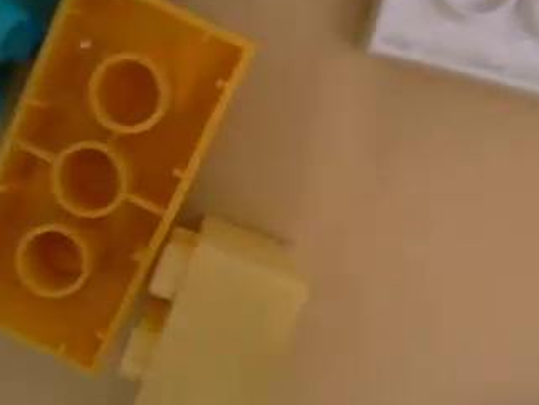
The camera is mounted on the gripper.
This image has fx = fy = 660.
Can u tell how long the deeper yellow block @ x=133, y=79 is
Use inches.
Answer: My estimate is 2.5 in.
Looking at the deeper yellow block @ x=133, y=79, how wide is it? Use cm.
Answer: It's about 3.2 cm across.
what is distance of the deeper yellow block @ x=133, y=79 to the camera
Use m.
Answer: It's roughly 0.114 m from the lens.
